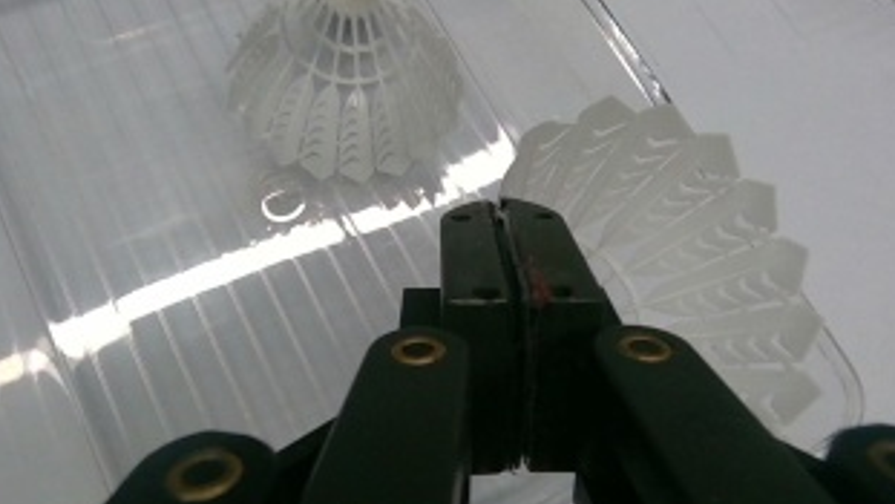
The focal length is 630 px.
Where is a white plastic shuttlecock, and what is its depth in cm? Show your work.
Location: (346, 84)
Opposite edges: (276, 4), (425, 153)
Size in pixels = √((425 − 276)² + (153 − 4)²) = 211 px
True size ≈ 6.1 cm
Depth = focal length × true size / size in pixels = 630 × 6.1 / 211 = 18.2 cm
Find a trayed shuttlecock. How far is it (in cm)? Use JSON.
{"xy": [671, 223], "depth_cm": 15.4}
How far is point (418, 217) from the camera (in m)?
0.200
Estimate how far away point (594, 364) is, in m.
0.080
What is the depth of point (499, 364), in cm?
8.9
